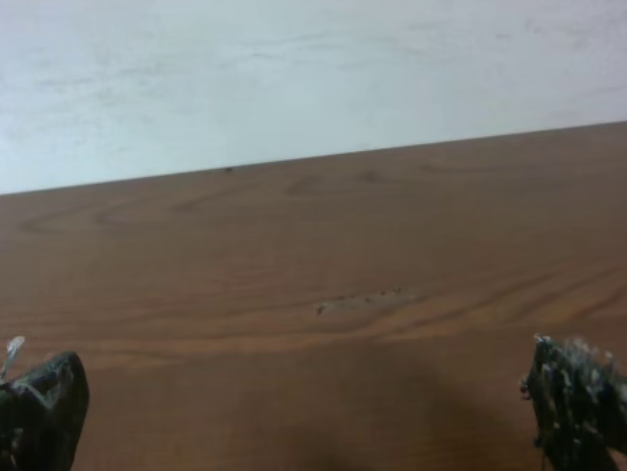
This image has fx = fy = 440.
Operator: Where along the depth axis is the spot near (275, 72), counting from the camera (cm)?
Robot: 53.9
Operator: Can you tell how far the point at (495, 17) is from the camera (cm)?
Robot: 52.6
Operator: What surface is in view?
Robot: Brown wood-grain surface
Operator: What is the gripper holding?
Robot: The gripper doesn't appear to be holding anything, as there is nothing between its fingers.
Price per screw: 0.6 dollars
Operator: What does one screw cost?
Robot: One screw costs 0.6 dollars.
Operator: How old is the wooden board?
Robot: The photo doesn't show how old the board is, so I can't tell.
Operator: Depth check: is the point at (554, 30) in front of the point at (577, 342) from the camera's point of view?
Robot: no
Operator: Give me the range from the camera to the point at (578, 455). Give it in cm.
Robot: 8.4
